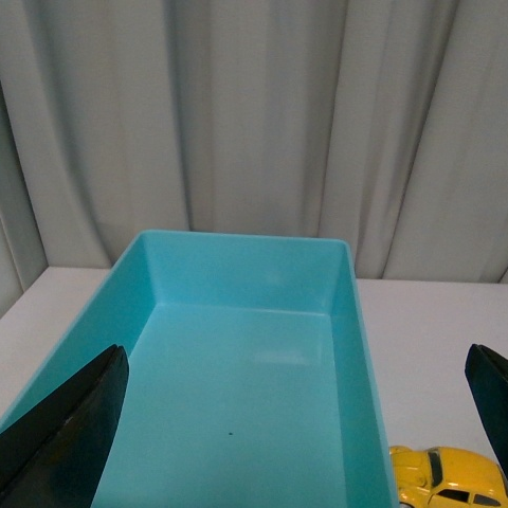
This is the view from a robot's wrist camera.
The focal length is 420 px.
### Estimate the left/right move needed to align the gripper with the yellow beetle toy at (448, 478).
right 13.0cm

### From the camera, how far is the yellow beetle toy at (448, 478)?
29.8cm

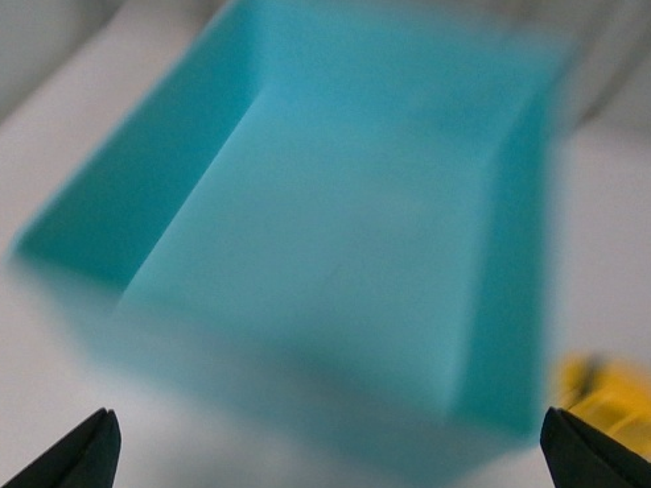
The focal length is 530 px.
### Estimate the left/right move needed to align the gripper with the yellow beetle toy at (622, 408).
right 18.1cm

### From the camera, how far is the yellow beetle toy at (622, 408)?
28.6cm

